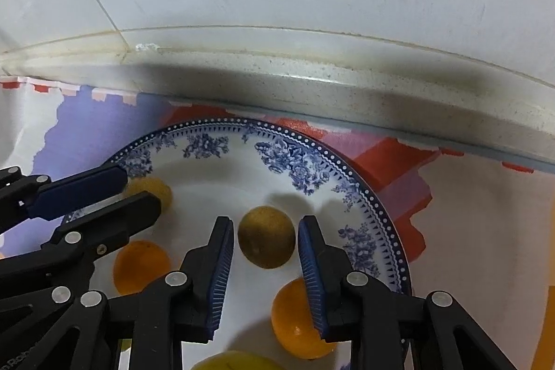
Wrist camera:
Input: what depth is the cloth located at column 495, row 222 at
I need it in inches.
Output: 4.7 in
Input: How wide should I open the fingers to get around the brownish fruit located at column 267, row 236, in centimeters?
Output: 2.5 cm
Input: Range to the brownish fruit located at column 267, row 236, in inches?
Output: 4.3 in
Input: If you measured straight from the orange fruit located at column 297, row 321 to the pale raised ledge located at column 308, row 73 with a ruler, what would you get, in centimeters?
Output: 11.7 cm
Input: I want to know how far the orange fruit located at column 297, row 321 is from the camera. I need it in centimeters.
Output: 10.0 cm
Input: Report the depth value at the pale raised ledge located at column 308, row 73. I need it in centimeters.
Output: 14.3 cm
